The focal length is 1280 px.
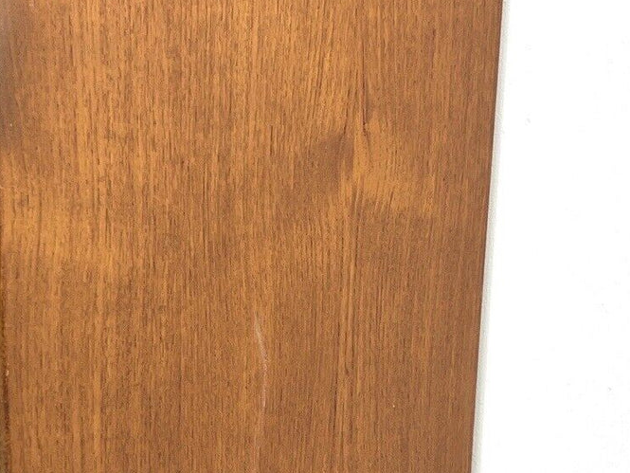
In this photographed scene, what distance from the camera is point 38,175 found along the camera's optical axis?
79cm

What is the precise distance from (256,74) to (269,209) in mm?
98

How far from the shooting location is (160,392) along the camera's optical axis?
89 centimetres

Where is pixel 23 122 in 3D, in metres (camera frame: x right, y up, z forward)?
(-0.18, 0.07, 0.78)

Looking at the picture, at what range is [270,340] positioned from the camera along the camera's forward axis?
96 cm

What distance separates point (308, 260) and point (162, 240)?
0.46ft

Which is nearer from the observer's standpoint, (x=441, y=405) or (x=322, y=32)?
(x=322, y=32)

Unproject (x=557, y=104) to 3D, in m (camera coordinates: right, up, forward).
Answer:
(0.19, 0.11, 1.06)

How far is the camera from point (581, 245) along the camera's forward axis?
1.06 metres

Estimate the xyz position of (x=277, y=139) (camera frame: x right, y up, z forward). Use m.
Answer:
(-0.03, 0.07, 0.92)

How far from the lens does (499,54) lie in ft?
3.60

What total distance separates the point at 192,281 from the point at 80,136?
141 millimetres

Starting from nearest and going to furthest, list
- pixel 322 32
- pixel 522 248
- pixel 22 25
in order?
pixel 22 25, pixel 322 32, pixel 522 248

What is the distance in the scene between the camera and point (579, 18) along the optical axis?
1041 millimetres

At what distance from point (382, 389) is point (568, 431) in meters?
0.17

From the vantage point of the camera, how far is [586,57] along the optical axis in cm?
104

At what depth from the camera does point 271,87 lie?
2.99ft

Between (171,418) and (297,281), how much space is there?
5.7 inches

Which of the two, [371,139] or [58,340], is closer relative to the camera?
[58,340]

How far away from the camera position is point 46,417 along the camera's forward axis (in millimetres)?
830

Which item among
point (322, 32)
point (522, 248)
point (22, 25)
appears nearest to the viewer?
point (22, 25)

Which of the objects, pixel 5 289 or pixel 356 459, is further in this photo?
pixel 356 459

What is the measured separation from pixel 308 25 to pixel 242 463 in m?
0.33
